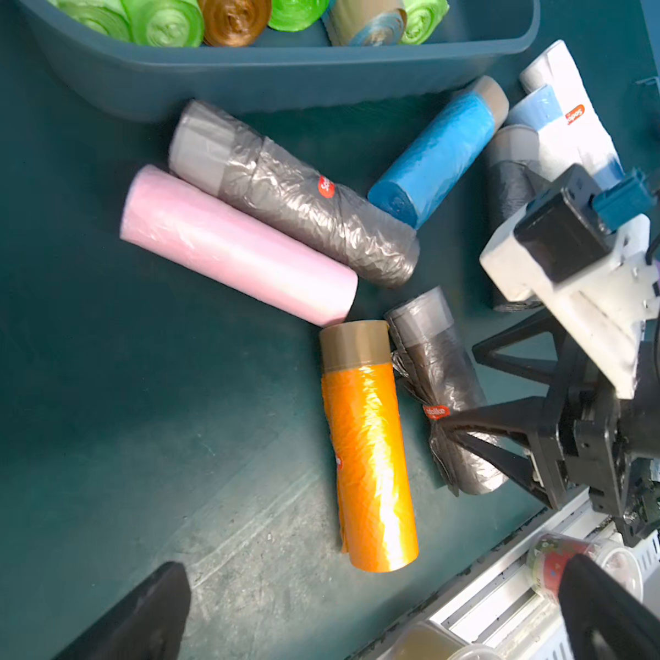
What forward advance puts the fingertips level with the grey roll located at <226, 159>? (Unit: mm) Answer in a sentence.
Depth-wise, along the approach, the grey roll located at <226, 159> lies in front of the fingers by 157 mm.
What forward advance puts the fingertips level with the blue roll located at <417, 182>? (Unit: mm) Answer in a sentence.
Depth-wise, along the approach, the blue roll located at <417, 182> lies in front of the fingers by 220 mm.
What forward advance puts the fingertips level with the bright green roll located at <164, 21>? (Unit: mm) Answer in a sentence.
Depth-wise, along the approach, the bright green roll located at <164, 21> lies in front of the fingers by 189 mm.
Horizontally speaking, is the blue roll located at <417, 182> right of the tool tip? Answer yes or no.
Yes
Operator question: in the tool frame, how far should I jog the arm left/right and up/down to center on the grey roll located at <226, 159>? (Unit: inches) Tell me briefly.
The gripper should go 3.1 in left and 3.4 in up.
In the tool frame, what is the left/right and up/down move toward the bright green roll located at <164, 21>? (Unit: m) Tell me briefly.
Move the gripper 0.111 m left and 0.147 m up.
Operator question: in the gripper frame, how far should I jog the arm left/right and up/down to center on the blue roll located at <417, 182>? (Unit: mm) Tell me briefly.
You'd move 32 mm right and 71 mm up.
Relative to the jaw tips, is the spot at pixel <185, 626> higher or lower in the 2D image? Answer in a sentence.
The spot at pixel <185, 626> is lower in the 2D image.
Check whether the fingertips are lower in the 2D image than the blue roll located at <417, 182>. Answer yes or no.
Yes.
